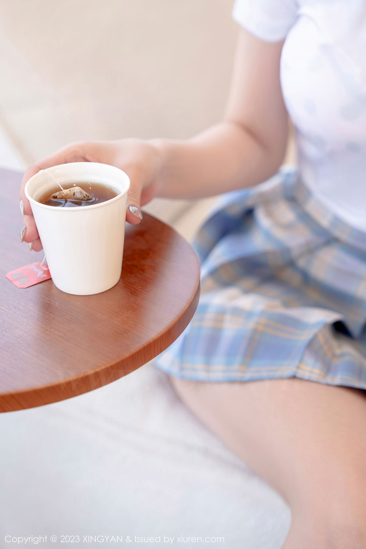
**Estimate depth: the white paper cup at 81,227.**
482 millimeters

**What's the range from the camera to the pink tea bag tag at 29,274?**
552 millimeters

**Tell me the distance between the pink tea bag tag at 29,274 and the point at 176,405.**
270 millimeters

